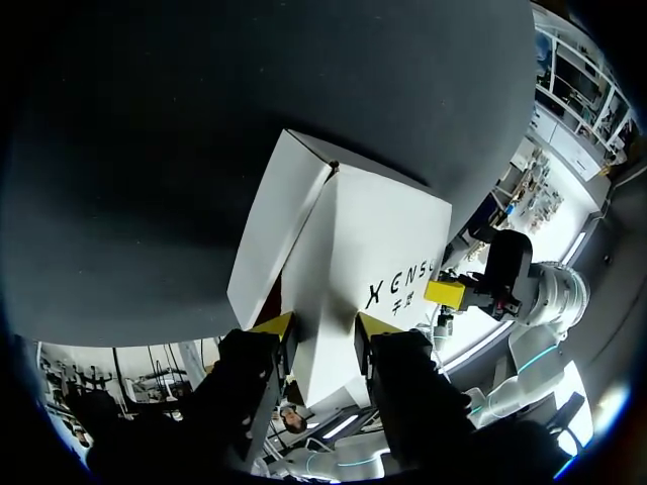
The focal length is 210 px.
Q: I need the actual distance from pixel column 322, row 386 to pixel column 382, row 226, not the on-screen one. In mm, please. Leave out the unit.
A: 109
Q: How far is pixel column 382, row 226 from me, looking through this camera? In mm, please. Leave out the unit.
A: 113
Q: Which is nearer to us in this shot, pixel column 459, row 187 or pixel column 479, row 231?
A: pixel column 459, row 187
